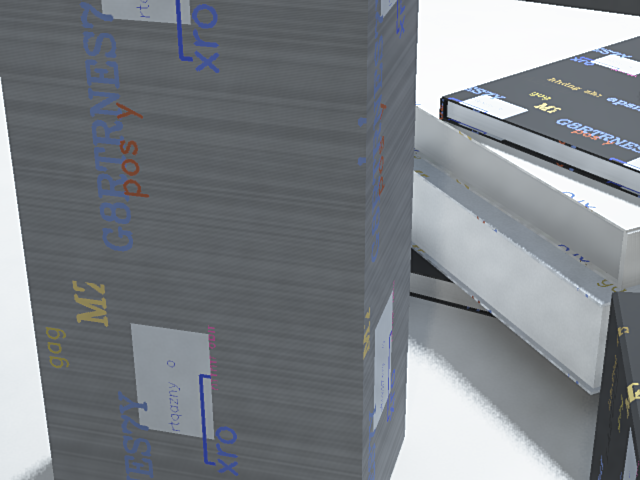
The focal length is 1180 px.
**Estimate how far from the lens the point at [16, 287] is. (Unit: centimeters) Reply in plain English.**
It's about 47.7 cm away.

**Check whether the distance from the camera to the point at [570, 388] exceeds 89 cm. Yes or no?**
no

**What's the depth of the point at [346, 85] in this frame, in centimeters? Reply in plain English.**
27.0 cm from the camera.

